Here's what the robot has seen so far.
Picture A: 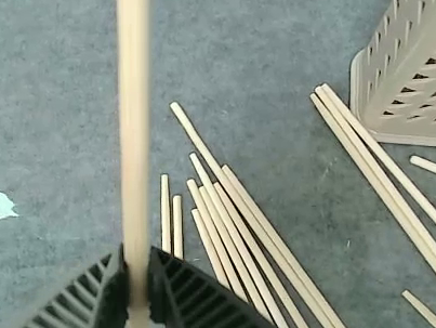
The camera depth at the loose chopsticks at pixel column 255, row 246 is 31.9 centimetres.
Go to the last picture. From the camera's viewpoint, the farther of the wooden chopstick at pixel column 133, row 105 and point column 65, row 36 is point column 65, row 36.
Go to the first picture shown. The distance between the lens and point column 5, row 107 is 35.4 centimetres.
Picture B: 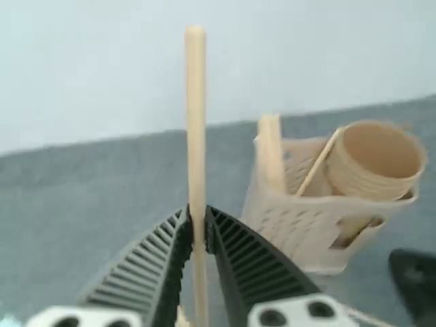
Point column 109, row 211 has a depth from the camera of 43.7 centimetres.
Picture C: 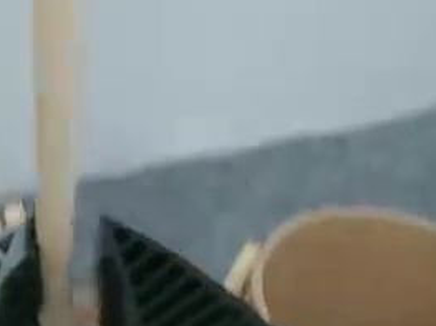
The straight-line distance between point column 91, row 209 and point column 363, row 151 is 26.0 centimetres.
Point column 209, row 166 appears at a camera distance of 57.3 centimetres.
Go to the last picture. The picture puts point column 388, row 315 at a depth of 23.6 centimetres.
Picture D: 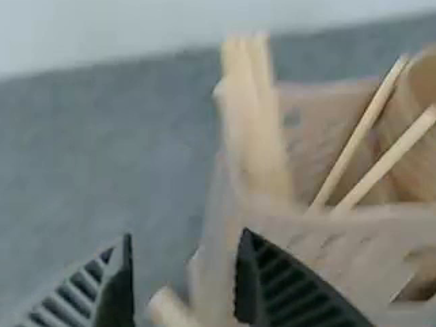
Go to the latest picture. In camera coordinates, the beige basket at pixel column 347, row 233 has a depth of 26.4 centimetres.
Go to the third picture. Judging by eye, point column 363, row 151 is 65.4 centimetres from the camera.
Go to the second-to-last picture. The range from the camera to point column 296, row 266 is 22.6 centimetres.
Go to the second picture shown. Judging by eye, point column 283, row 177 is 31.2 centimetres from the camera.
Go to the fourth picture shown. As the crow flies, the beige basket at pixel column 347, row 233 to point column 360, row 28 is 38.7 centimetres.
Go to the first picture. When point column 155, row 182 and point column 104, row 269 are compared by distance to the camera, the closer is point column 104, row 269.
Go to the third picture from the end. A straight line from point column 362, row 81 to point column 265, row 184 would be 41.7 centimetres long.
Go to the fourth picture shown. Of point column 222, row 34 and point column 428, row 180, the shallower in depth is point column 428, row 180.
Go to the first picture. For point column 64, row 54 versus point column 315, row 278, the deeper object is point column 64, row 54.
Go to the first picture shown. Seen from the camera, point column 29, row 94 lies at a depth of 35.8 centimetres.
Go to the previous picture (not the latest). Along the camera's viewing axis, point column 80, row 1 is 40.5 centimetres out.
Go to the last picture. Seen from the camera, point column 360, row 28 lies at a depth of 60.5 centimetres.
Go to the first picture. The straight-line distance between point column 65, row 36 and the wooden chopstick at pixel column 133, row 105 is 30.3 centimetres.
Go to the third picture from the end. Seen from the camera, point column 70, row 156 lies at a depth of 50.2 centimetres.
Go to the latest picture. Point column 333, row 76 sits 55.1 centimetres from the camera.
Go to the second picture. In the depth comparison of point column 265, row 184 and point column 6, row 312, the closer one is point column 265, row 184.
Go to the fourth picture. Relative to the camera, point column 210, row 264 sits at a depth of 31.7 centimetres.
